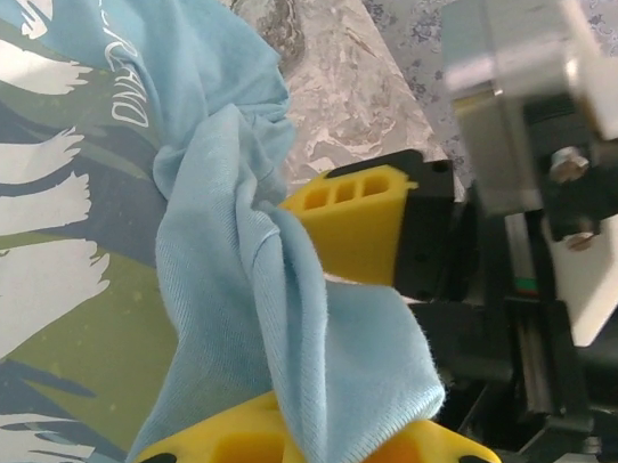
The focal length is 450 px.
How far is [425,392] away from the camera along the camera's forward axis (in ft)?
0.224

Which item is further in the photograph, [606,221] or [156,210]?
[156,210]

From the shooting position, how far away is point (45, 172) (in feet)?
0.686

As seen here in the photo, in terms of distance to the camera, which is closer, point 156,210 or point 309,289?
point 309,289

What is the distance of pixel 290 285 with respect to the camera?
0.086 m

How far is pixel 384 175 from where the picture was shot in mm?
163

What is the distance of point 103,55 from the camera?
21.5 centimetres

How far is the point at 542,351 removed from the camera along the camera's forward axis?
111 millimetres

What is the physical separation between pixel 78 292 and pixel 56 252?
0.022 m

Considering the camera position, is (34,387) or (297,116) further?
(297,116)

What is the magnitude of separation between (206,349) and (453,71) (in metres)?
0.080

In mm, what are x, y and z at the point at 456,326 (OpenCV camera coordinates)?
(38, 25, 115)

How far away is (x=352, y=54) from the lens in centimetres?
47.1

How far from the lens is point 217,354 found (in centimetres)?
10.5

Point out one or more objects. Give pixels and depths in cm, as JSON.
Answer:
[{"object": "inside-out t-shirt", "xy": [224, 309], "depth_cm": 10.6}]

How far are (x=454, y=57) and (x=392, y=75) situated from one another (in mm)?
464

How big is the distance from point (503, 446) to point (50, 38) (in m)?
0.238

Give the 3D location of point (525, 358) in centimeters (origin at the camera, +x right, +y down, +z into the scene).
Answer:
(5.4, 3.2, 11.0)
